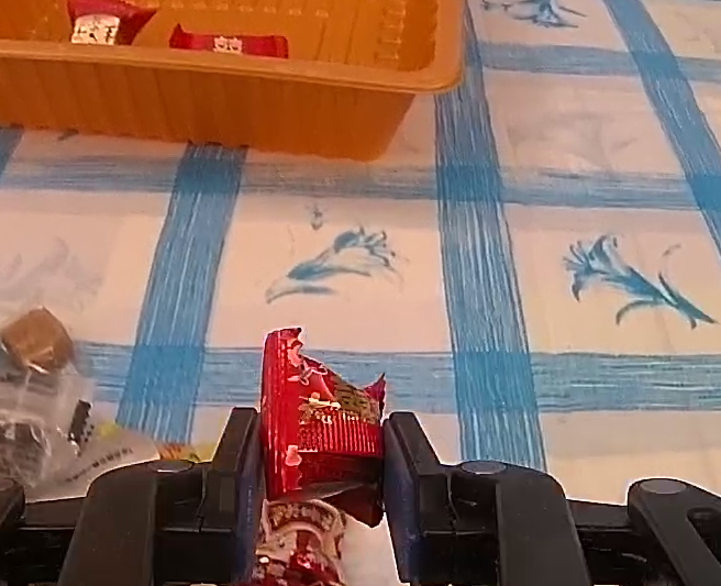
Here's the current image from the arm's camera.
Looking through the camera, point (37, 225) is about 0.339 meters away.
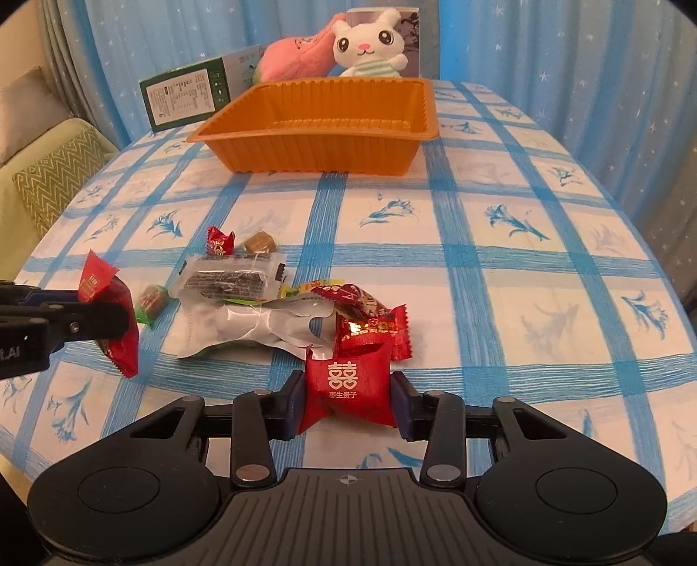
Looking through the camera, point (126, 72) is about 0.836 meters away.
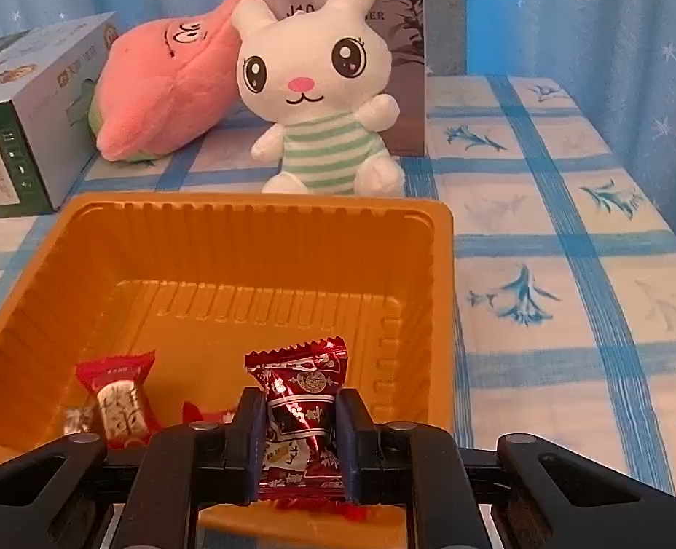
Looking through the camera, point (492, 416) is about 0.309 meters away.
